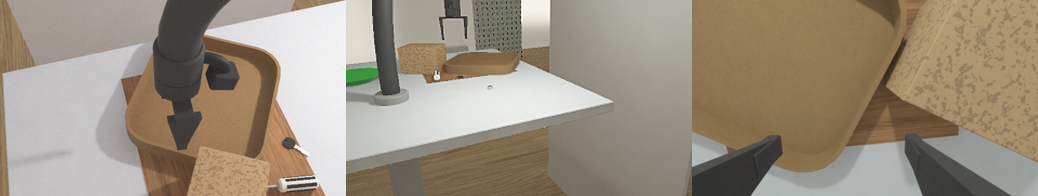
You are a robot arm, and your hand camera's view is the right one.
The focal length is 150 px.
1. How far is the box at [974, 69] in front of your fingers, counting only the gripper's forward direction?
1.0cm
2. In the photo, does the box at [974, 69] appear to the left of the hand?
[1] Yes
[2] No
2
